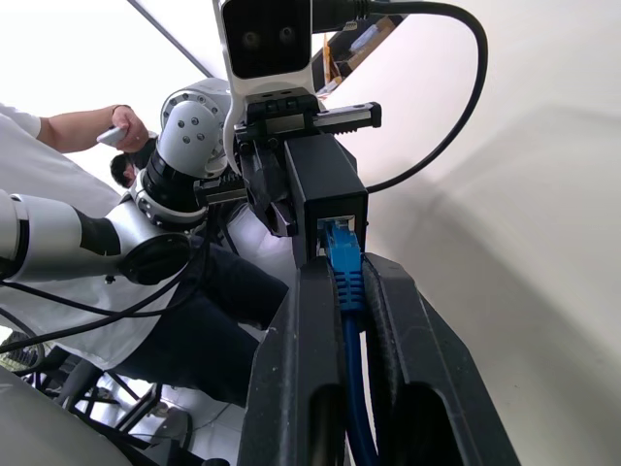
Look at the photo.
Tell me the distance between the point at (317, 175) and the point at (75, 266). (in inches) Answer in JSON.

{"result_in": 9.8}

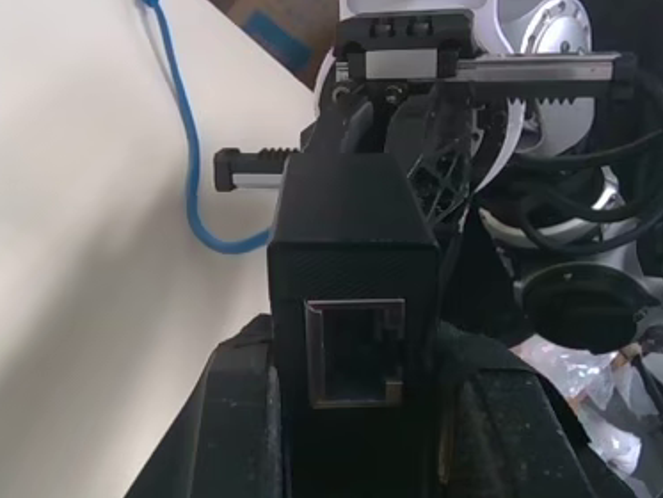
Tell me the distance between the point at (607, 64) and the point at (399, 137). (in inches) Answer in JSON.

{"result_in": 2.3}

